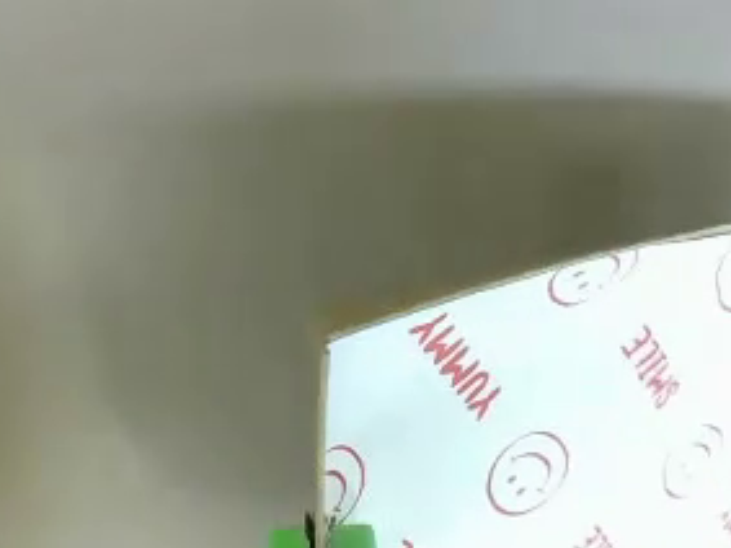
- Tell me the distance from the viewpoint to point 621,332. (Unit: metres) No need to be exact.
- Approximately 0.15 metres.
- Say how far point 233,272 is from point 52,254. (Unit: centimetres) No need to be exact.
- Approximately 4 centimetres.
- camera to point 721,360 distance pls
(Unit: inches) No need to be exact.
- Approximately 6 inches.
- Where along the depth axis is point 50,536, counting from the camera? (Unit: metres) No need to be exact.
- Approximately 0.22 metres.
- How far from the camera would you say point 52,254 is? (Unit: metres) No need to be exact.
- Approximately 0.19 metres.
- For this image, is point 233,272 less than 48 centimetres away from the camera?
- Yes.
